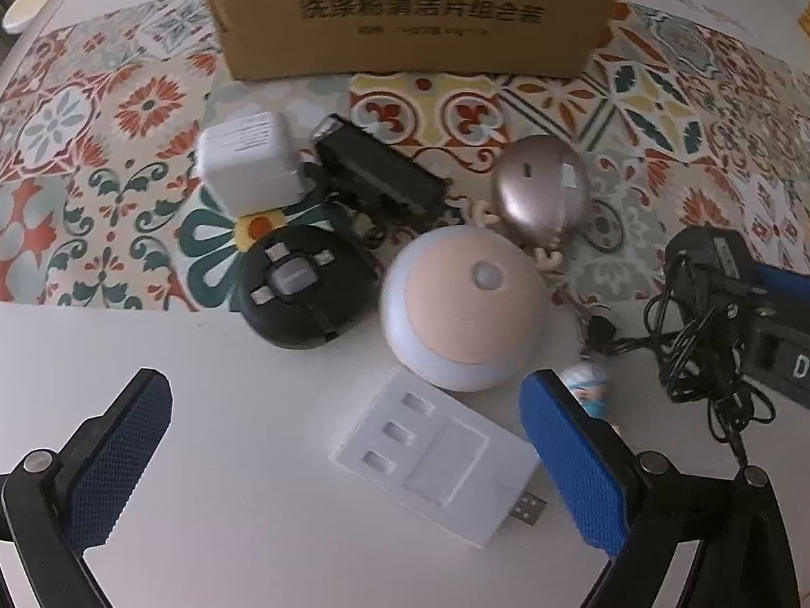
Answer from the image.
**If a printer prints this photo starting from its top edge, which of the white cube charger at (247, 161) or the black round gadget gets printed first?**
the white cube charger

**From the middle of the image, which direction, right or left, should a sideways sweep go so that it reaches the border having never met the white cube charger?**
right

